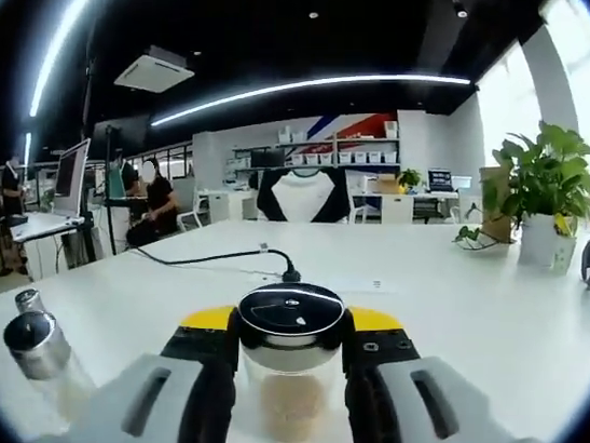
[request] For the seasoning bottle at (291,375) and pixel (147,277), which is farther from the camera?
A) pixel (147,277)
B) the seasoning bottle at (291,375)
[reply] A) pixel (147,277)
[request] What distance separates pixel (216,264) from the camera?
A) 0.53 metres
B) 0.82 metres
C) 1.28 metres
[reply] A) 0.53 metres
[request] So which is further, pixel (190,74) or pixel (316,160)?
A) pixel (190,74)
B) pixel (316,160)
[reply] B) pixel (316,160)
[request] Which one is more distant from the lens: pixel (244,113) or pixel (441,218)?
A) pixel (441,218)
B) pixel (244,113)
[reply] B) pixel (244,113)
